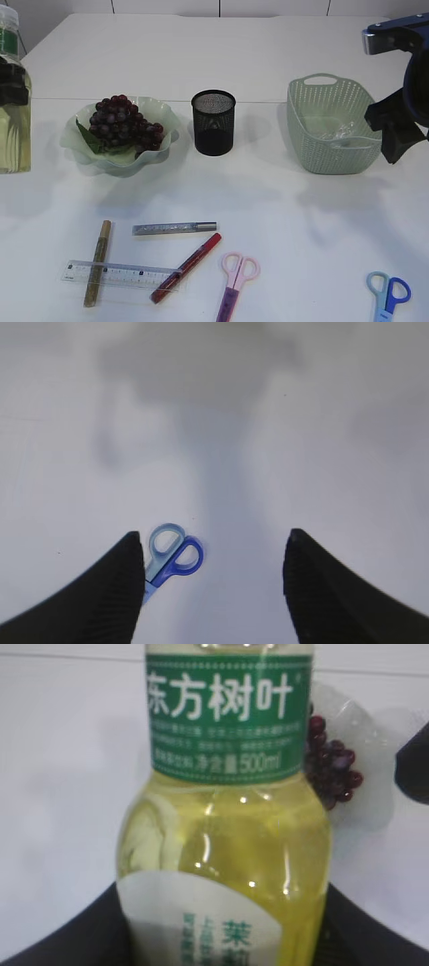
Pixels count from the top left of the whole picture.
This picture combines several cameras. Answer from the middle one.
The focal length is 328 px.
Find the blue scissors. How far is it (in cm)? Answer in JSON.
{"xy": [171, 557], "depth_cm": 30.1}
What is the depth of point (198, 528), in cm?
30.7
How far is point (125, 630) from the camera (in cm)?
9.7
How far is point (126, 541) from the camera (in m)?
0.108
